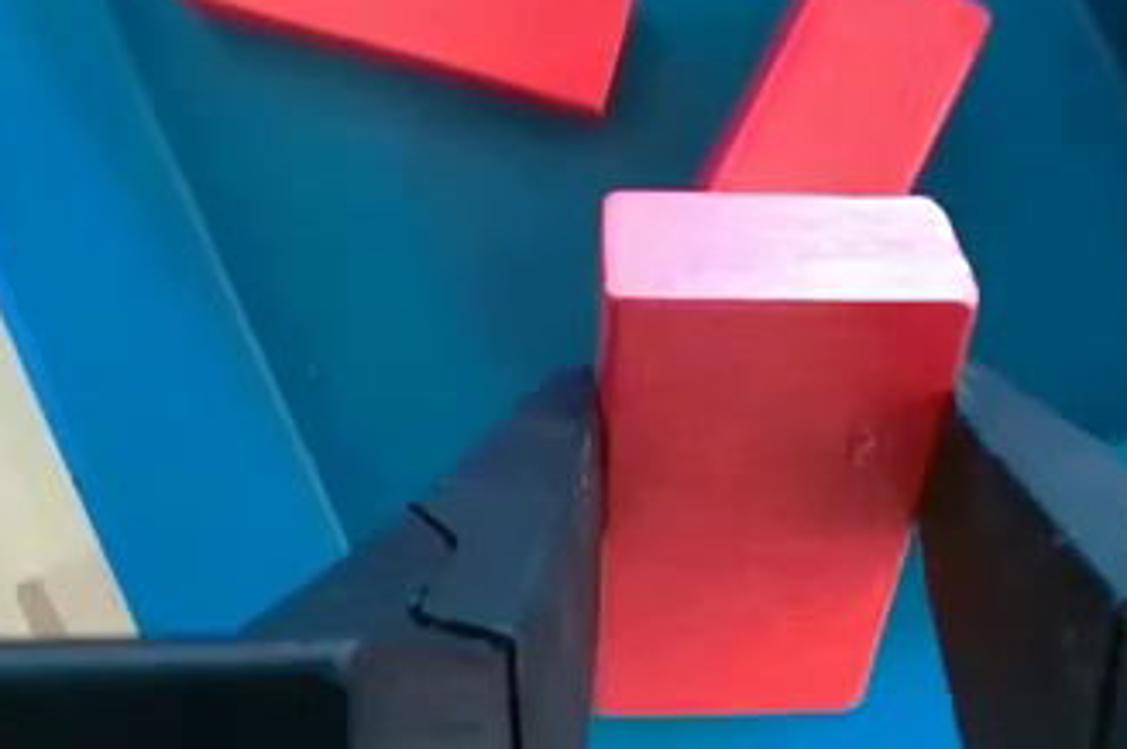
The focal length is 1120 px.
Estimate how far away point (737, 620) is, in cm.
10.1
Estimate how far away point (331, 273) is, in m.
0.201
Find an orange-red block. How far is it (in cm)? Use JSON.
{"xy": [864, 73], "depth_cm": 17.9}
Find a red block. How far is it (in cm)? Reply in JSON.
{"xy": [785, 314], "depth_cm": 8.6}
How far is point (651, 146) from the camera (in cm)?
20.7
